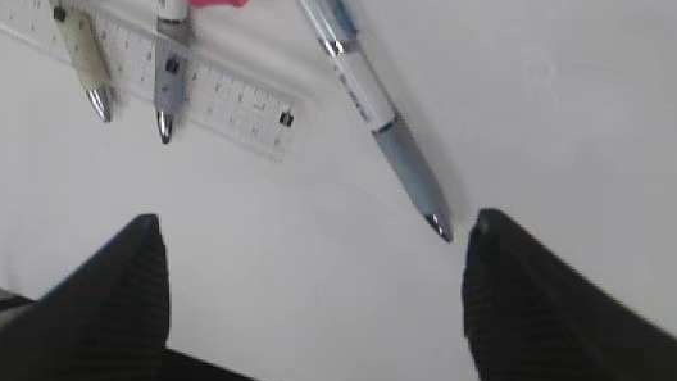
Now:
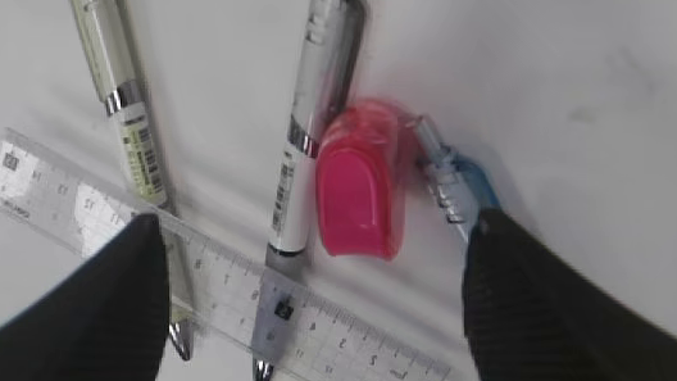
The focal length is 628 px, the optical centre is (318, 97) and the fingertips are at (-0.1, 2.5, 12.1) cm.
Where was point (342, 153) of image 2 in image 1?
out of view
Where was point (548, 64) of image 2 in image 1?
out of view
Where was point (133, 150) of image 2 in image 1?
out of view
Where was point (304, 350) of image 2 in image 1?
[190, 97]
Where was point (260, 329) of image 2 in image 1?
[157, 84]
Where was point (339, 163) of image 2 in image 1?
out of view
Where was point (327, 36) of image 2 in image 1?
out of view
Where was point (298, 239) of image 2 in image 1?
[178, 9]
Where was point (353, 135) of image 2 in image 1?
out of view
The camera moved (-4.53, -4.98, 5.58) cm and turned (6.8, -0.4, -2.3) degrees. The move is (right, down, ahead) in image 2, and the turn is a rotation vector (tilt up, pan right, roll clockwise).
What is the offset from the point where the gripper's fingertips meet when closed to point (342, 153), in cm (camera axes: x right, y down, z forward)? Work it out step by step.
Same point in image 1: out of view, so can't triangulate
Estimated depth ≈ 15.1 cm
Right of the camera = (x − centre x) × depth ÷ focal length = (342 − 318) × 15.1 ÷ 628 = 0.6 cm
Down from the camera = (y − centre y) × depth ÷ focal length = (153 − 97) × 15.1 ÷ 628 = 1.3 cm
From the fingertips = (right, down, depth) − fingertips = (0.6, 1.3, 15.1) − (-0.1, 2.5, 12.1) = (0.7, -1.2, 3.0) cm
Would closing now pinch that exact spot? no
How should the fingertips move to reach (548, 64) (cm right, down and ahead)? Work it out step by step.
Same point in image 1: out of view, so can't triangulate
Estimated depth ≈ 16.6 cm
Right of the camera = (x − centre x) × depth ÷ focal length = (548 − 318) × 16.6 ÷ 628 = 6.1 cm
Down from the camera = (y − centre y) × depth ÷ focal length = (64 − 97) × 16.6 ÷ 628 = -0.9 cm
From the fingertips = (right, down, depth) − fingertips = (6.1, -0.9, 16.6) − (-0.1, 2.5, 12.1) = (6.2, -3.4, 4.5) cm
Would closing now pinch that exact spot? no
